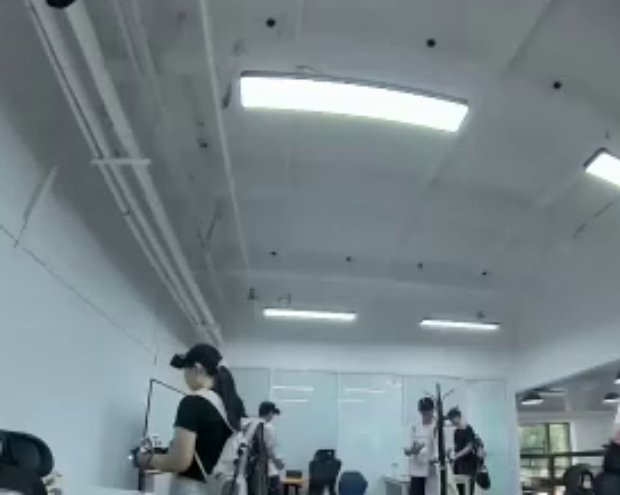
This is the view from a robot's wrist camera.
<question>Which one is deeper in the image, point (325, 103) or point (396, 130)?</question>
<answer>point (396, 130)</answer>
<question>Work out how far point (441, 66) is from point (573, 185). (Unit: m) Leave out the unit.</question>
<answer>2.01</answer>
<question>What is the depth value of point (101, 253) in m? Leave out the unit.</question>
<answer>2.71</answer>
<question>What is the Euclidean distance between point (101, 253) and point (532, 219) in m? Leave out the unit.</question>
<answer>4.50</answer>
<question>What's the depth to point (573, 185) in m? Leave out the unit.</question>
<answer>3.18</answer>
